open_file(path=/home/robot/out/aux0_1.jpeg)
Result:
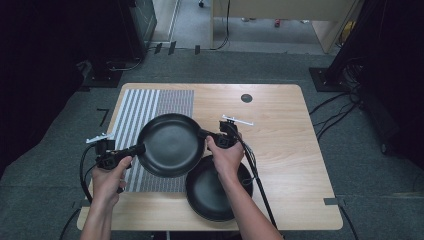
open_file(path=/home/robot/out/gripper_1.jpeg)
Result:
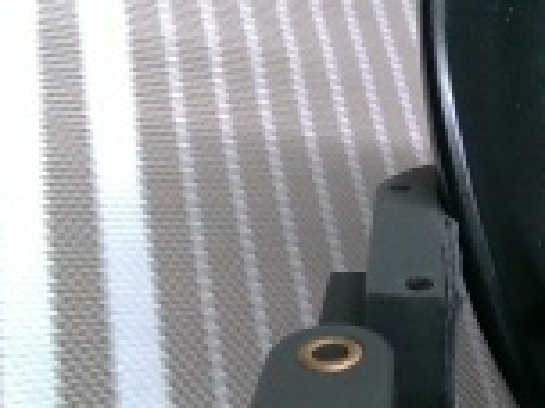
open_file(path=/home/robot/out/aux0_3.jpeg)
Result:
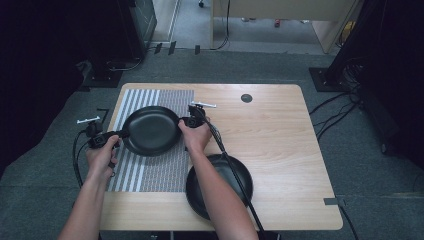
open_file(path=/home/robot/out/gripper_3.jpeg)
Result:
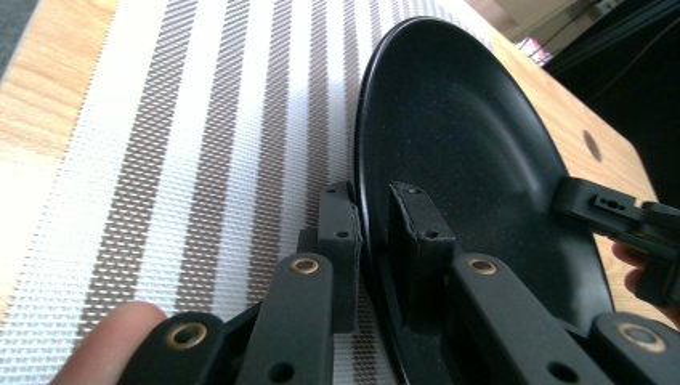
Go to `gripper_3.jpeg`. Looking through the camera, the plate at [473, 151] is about 212 millimeters away.
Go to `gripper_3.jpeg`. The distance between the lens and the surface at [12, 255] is 88 millimeters.
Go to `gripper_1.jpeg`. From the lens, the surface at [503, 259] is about 93 millimeters away.
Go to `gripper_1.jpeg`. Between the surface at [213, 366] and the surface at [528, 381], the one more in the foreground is the surface at [528, 381].
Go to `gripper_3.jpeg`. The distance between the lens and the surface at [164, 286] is 106 millimeters.
